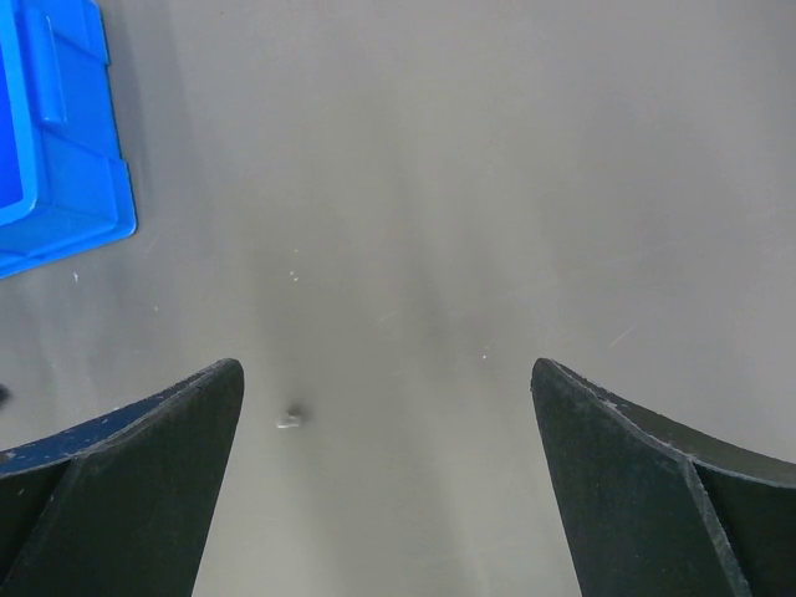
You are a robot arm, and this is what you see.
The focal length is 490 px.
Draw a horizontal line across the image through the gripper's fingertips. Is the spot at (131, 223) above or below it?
above

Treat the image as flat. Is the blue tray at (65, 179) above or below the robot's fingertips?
above

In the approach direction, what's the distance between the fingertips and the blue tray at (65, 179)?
approximately 17.0 centimeters

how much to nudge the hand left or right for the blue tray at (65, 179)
left by 20.2 centimeters

